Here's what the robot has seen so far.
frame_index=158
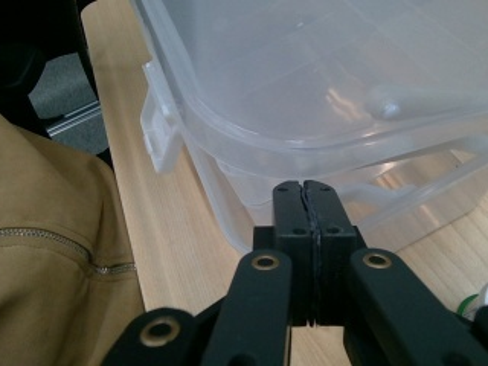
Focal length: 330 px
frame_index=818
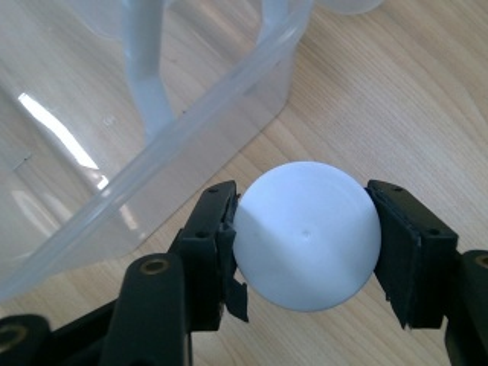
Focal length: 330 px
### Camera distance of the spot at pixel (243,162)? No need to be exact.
21 cm.

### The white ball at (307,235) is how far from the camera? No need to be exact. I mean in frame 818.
9 cm or so.

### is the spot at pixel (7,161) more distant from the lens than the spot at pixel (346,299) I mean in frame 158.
Yep

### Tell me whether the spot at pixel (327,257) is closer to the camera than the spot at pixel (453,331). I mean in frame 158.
Nope

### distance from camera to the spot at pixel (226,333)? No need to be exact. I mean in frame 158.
5 cm or so.

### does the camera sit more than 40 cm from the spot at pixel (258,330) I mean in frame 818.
Nope

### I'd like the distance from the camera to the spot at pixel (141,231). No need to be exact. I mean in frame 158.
It's roughly 30 cm from the lens.

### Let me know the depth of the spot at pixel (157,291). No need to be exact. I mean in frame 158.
I'd say 27 cm.

